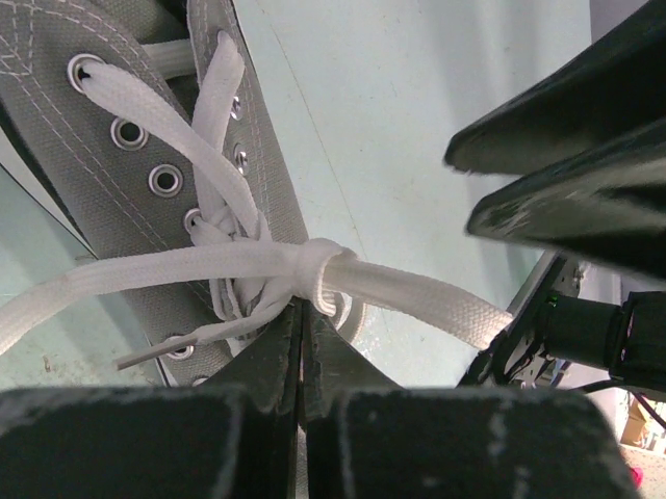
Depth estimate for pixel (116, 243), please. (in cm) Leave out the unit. 11.7
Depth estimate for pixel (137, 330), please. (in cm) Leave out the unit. 16.4
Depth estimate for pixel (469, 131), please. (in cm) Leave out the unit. 15.6
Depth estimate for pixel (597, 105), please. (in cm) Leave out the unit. 14.8
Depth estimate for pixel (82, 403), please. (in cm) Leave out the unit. 3.2
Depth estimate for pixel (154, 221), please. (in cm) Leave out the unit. 12.2
